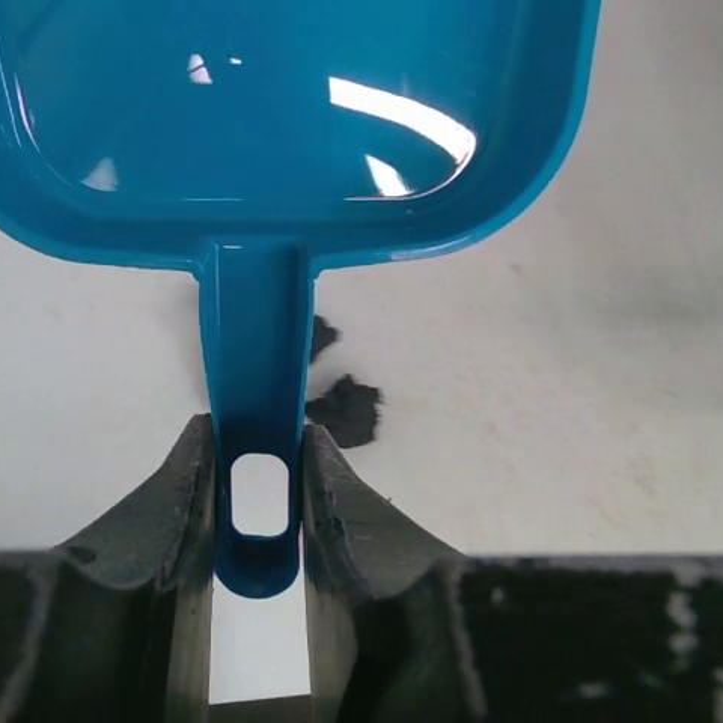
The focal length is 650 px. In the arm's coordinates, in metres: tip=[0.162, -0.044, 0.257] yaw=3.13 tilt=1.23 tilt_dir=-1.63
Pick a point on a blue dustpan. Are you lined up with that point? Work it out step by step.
Blue dustpan: pixel (255, 143)
Spot straight below the gripper: (267, 440)
Error right in the image: about -0.008 m
Error up in the image: about 0.053 m
Image right, in the arm's axes = (cos(yaw), sin(yaw)) = (cos(3.13), sin(3.13)) = (-1.000, 0.012)
Image up, in the arm's axes = (-sin(yaw), cos(yaw)) = (-0.012, -1.000)
Move = error right * image right + error up * image up = -0.008 * (-1.000, 0.012) + 0.053 * (-0.012, -1.000) = (0.007, -0.053) m
Goal = tip + move = (0.162, -0.044) + (0.007, -0.053) = (0.169, -0.097) m
Distance to move = sqrt(0.007^2 + (-0.053)^2) = 0.053 m
Lined up (within 0.02 m)? 0.053 >= 0.02, so no
